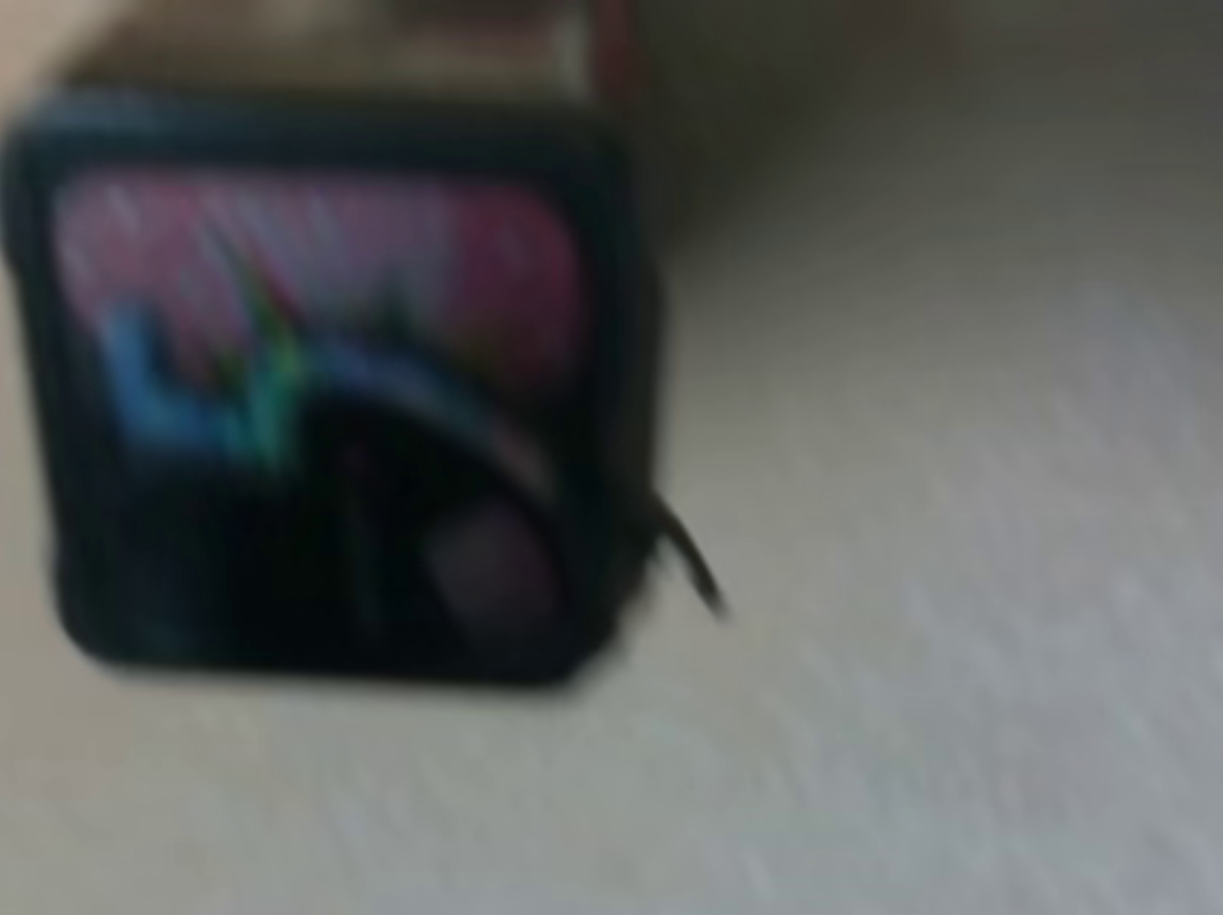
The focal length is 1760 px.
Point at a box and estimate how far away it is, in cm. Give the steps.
Position in the image: (323, 393)
Edges: (32, 396), (660, 292)
Apparent size = √((660 - 32)² + (396 - 292)²) = 637 px
Actual size ≈ 4.3 cm
Distance from the camera = focal length · actual size / apparent size = 1760 · 4.3 / 637 = 11.9 cm
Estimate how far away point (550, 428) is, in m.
0.120
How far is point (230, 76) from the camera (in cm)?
11.5
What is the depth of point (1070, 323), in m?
0.197
